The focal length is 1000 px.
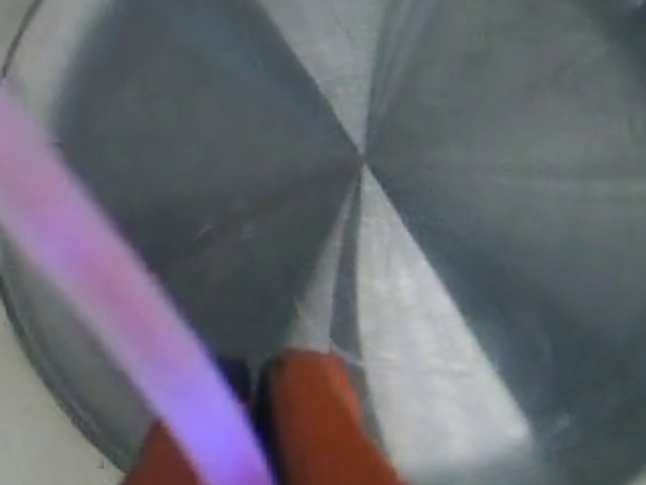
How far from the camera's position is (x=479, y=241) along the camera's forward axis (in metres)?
0.344

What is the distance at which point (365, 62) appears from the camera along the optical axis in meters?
0.364

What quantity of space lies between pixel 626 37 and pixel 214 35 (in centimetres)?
15.0

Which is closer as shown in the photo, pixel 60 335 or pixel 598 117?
pixel 60 335

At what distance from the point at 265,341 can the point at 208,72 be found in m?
0.101

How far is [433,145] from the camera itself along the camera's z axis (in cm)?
35.5

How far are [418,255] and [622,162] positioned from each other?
0.079 meters

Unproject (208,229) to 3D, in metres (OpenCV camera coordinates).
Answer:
(-0.039, -0.004, 0.341)

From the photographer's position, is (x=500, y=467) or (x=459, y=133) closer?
(x=500, y=467)

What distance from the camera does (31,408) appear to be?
1.049 ft

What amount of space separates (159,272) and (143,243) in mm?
12

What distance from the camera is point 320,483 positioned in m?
0.088

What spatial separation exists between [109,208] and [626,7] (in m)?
0.201

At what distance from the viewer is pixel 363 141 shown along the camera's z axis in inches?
13.95

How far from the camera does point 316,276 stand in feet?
1.108

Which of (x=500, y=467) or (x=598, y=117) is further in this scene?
(x=598, y=117)

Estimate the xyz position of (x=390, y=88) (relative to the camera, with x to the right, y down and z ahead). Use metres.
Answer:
(0.024, -0.056, 0.361)

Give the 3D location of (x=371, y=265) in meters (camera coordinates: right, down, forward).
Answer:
(0.016, 0.008, 0.340)

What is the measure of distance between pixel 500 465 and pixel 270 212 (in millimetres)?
109

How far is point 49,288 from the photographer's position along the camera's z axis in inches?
12.86

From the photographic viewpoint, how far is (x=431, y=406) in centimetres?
32.5
